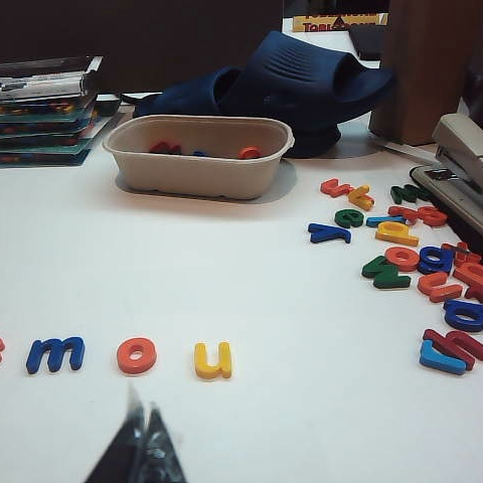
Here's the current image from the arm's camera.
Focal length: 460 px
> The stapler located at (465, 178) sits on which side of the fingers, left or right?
Right, no doubt.
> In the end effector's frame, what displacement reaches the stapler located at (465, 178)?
The gripper should go 24.8 cm right, 8.5 cm down and 31.8 cm forward.
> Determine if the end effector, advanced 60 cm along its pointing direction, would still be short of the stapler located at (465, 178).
No.
